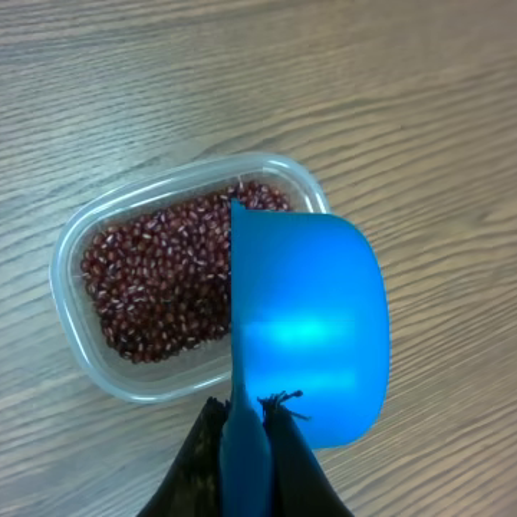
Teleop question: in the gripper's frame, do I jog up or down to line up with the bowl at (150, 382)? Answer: It's down.
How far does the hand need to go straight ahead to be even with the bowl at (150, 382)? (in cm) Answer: Roughly 13.4 cm.
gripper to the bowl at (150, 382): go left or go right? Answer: I'm going with left.
